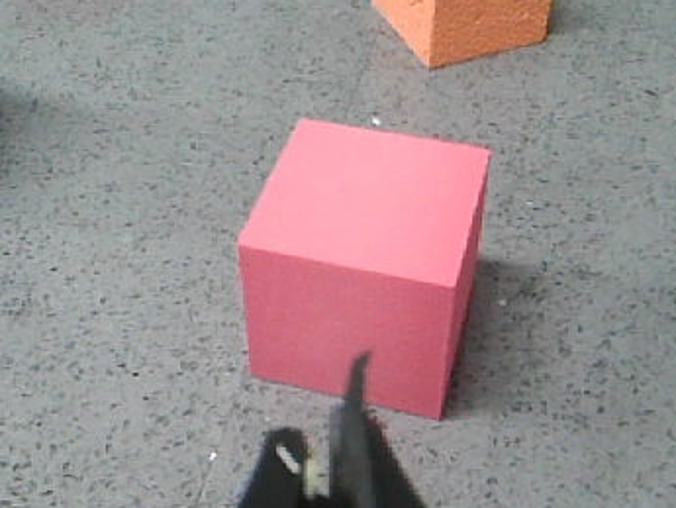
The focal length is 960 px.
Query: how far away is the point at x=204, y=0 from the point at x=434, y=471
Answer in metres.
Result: 0.283 m
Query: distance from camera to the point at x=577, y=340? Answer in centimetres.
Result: 31.9 cm
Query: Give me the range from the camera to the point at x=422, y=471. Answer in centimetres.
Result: 28.4 cm
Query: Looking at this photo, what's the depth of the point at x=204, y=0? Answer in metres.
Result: 0.474 m
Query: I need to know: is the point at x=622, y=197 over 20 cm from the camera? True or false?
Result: true
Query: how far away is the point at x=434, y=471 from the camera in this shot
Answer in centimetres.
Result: 28.4 cm
